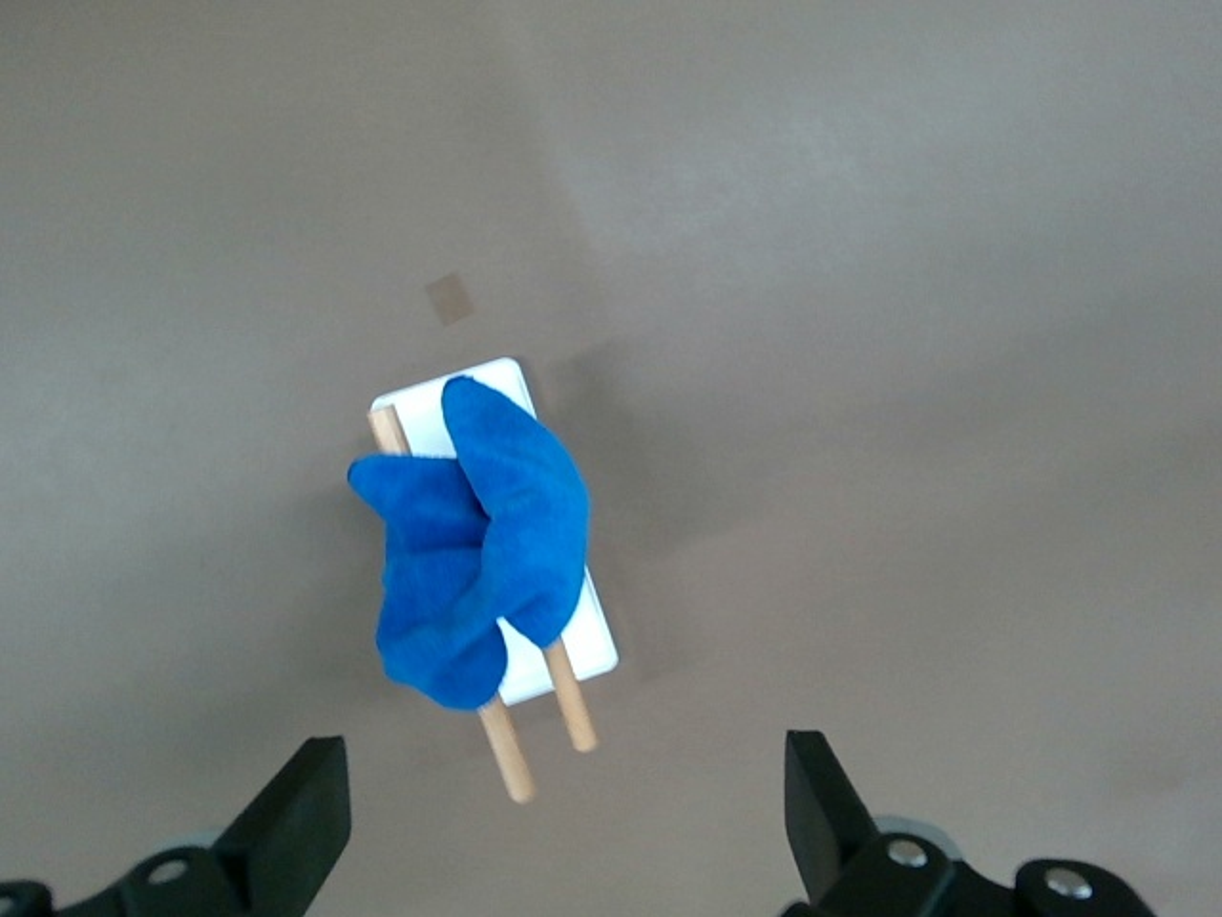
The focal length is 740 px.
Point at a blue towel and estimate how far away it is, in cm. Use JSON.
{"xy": [472, 577], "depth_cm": 37.5}
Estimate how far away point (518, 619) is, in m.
0.365
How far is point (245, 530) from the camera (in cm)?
51.0
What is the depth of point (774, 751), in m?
0.585
